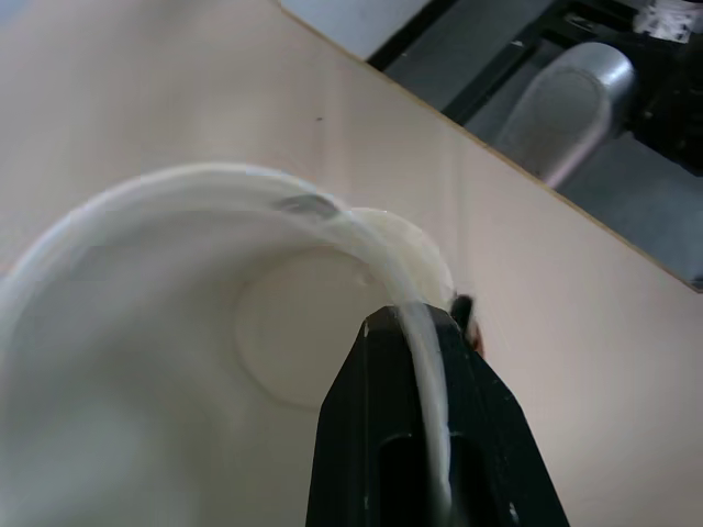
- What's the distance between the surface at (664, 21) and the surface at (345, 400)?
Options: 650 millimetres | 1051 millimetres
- 1051 millimetres
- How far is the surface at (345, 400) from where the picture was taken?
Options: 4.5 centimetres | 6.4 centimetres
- 6.4 centimetres
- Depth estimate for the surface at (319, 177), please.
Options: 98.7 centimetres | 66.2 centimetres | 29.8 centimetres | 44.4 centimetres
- 29.8 centimetres
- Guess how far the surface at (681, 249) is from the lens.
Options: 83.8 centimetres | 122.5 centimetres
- 83.8 centimetres
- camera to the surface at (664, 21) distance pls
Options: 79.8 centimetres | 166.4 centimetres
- 79.8 centimetres
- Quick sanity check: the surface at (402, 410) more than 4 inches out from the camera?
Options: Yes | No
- No
